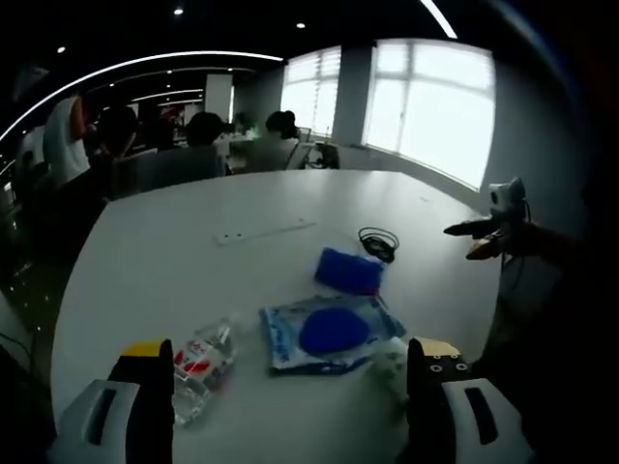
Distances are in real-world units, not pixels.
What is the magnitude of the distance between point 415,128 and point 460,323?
2.405m

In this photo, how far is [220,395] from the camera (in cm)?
20.2

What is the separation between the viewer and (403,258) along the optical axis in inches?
18.37

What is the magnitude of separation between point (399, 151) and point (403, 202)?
1.870 metres

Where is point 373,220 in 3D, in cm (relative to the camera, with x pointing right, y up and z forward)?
(22.8, 7.7, 61.5)

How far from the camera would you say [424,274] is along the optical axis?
42.1 centimetres

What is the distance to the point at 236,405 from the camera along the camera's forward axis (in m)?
0.195

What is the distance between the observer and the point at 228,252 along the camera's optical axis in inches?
17.66

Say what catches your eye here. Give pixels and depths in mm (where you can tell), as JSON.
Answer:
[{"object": "flat clear packet", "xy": [329, 333]}, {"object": "crumpled clear plastic bottle", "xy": [201, 362]}, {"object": "puffy blue-and-white bag", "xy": [348, 271], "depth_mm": 397}]

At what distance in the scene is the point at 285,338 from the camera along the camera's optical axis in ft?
0.923

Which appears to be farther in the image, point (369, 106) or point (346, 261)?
point (369, 106)

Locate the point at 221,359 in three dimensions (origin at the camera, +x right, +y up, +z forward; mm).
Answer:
(-105, -148, 222)

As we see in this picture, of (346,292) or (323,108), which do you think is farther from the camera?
(323,108)

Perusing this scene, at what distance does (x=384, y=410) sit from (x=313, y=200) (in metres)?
0.646

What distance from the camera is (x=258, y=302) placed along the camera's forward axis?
1.130 ft

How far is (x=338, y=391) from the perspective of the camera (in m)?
0.223

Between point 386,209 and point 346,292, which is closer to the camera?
point 346,292

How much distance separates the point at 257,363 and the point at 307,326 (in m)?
0.097
